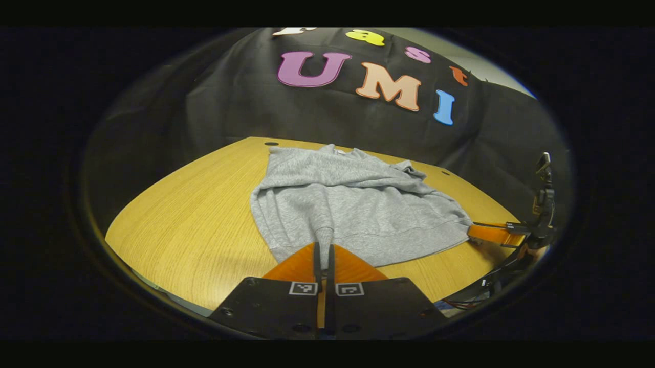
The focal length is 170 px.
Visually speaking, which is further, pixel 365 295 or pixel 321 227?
pixel 321 227

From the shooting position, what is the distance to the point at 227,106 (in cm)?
52.2

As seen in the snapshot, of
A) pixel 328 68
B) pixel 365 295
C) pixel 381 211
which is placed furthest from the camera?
pixel 328 68

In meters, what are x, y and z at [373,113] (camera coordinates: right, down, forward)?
(0.210, -0.379, 0.648)

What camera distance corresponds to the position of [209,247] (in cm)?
12.3

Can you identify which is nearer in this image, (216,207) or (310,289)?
(310,289)

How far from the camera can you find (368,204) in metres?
0.244

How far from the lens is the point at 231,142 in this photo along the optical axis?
0.628m

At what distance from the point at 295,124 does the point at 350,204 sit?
21.63 inches

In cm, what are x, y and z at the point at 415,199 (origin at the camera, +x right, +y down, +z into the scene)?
(17.6, 2.8, 29.1)

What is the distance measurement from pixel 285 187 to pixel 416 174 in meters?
0.335

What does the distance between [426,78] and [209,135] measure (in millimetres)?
1113

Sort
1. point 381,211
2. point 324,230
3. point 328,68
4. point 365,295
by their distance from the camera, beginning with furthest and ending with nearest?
point 328,68 > point 381,211 > point 324,230 > point 365,295

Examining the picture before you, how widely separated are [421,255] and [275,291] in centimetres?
17.5

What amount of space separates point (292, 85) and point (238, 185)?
1.797 ft

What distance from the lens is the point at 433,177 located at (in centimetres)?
56.1

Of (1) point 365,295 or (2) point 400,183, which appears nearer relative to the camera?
(1) point 365,295

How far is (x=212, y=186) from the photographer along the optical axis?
0.225 m

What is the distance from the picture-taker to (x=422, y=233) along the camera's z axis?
0.196 m

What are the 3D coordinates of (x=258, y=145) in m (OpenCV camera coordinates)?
(-0.239, -0.164, 0.514)

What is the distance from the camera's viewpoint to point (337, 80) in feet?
1.773

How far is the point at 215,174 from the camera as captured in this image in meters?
0.266

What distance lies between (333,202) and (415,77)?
2.697ft
